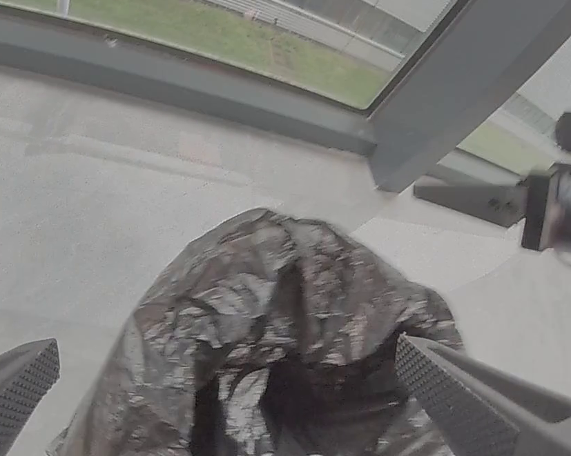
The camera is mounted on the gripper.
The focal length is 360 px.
Query: Find which of pixel (x=27, y=44) and pixel (x=458, y=254) lies farther from the camera.
Result: pixel (x=458, y=254)
Query: Depth-wise, pixel (x=393, y=228) or pixel (x=197, y=83): which comes first?
Result: pixel (x=197, y=83)
Query: How far from pixel (x=458, y=254) is pixel (x=268, y=89)?
Result: 509 millimeters
Query: Farther one, pixel (x=147, y=359) or pixel (x=413, y=5)?
Result: pixel (x=413, y=5)
Query: Report the depth value at pixel (x=268, y=89).
Result: 606 millimeters
Query: Estimate how far pixel (x=197, y=83) lies from pixel (x=27, y=44) in the physical scene.
Result: 271 millimeters
Query: Report the point-to-point distance between pixel (x=413, y=5) and pixel (x=147, y=359).
Result: 634 millimeters
